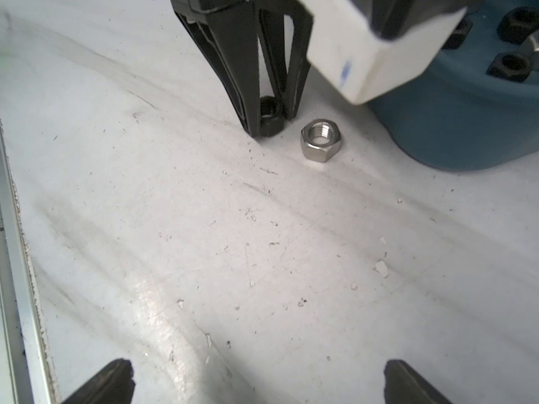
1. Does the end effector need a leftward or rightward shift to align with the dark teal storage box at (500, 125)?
right
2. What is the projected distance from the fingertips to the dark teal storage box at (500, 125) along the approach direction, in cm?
6.4
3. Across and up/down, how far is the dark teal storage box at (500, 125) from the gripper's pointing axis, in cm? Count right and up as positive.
[11.0, 7.3]
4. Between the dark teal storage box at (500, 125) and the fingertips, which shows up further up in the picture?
the dark teal storage box at (500, 125)
